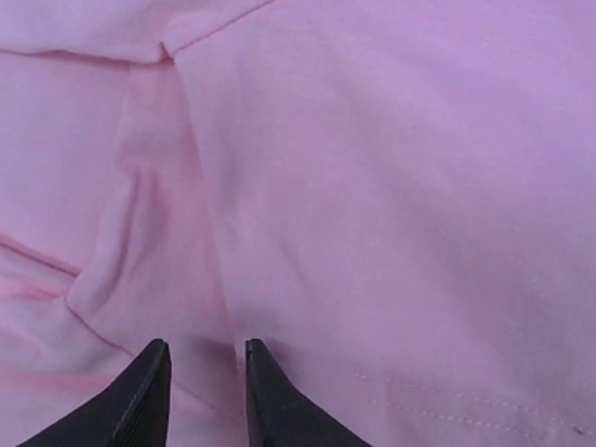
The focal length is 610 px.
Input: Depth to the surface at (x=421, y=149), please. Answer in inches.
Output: 5.9 in
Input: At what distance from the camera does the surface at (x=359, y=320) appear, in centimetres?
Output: 15.5 cm
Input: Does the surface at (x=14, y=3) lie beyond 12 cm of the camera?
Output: yes
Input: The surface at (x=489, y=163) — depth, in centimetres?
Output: 14.8 cm
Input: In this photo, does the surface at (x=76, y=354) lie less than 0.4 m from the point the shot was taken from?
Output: yes
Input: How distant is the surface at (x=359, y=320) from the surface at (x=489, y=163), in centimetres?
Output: 4.9 cm
